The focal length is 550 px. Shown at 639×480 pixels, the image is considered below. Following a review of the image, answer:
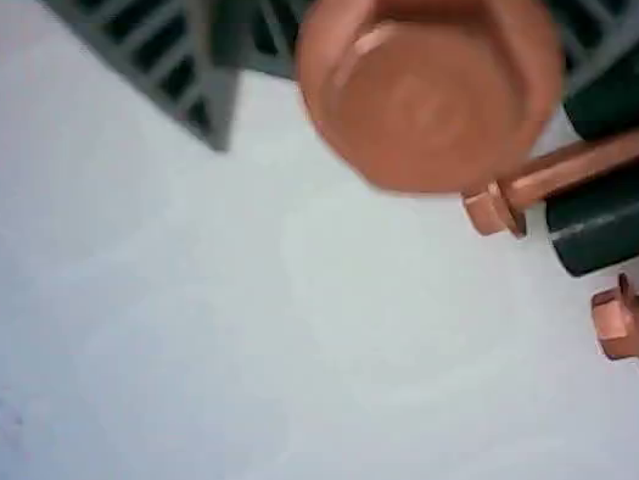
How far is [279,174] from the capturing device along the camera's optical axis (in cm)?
28.5

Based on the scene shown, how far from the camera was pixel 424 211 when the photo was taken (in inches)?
11.70

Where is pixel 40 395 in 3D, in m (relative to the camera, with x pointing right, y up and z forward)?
(-0.118, -0.066, 0.230)

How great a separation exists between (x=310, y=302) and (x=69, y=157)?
135mm

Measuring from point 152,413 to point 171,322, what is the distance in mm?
40

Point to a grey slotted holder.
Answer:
(145, 20)

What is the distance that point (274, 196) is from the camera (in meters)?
0.281

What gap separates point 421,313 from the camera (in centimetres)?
28.1

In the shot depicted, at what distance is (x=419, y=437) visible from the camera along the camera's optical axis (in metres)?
0.263

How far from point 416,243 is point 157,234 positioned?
132mm

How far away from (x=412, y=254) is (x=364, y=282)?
0.031 m

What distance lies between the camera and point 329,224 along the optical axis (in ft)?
0.927

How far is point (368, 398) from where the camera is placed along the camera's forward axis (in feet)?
0.861

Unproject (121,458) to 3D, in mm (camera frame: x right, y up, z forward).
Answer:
(-84, -92, 231)

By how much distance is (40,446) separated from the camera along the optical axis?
0.225m
